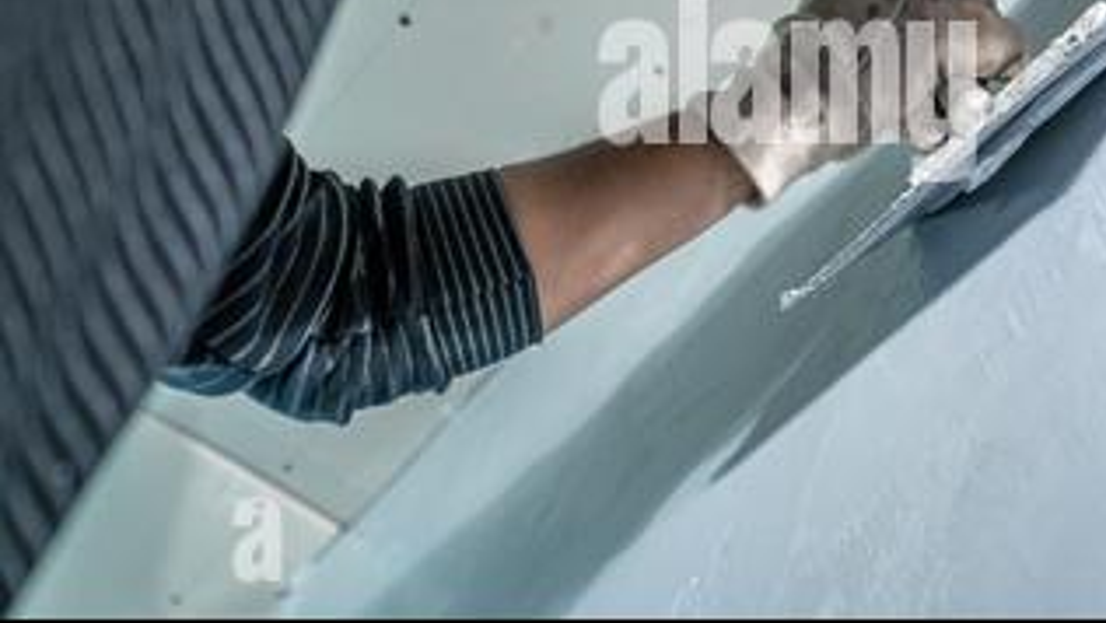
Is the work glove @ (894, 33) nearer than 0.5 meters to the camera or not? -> no
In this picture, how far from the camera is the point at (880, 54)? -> 1.074 meters
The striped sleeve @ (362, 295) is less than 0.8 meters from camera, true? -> no
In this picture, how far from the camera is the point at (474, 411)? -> 1.494 meters
